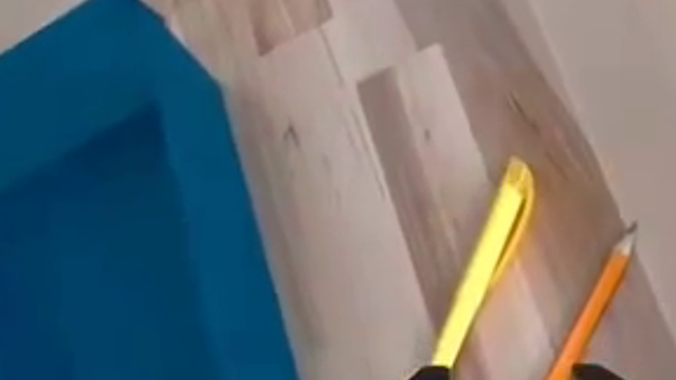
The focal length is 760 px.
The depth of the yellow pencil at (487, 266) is 30.6 cm.
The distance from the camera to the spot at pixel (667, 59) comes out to 30.5 cm.
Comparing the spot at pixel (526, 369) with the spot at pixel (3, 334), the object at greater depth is the spot at pixel (3, 334).
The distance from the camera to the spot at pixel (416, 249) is 33.0 cm.
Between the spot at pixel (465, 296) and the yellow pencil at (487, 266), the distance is 1.5 cm.
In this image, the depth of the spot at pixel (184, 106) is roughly 34.7 cm.
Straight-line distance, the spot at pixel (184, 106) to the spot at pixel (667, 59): 20.6 cm.
